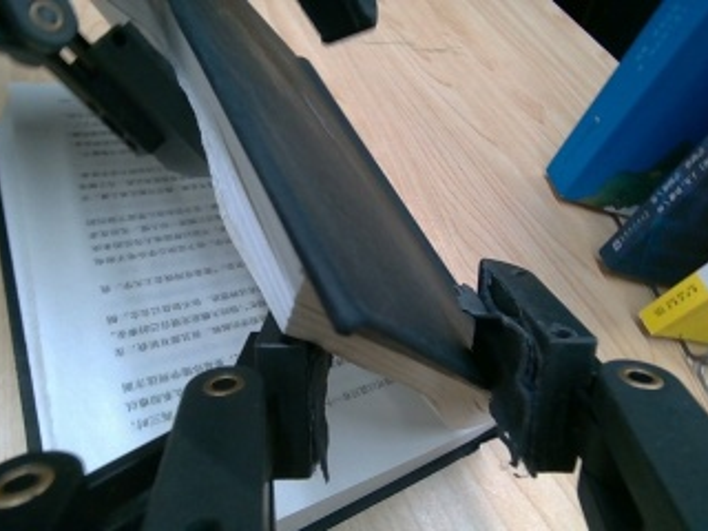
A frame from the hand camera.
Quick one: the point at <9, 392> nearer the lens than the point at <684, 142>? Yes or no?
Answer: yes
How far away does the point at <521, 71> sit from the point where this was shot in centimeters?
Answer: Estimated at 40.5 cm.
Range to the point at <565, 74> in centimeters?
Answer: Roughly 42.9 cm.
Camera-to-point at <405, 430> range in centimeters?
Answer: That's 17.7 cm.
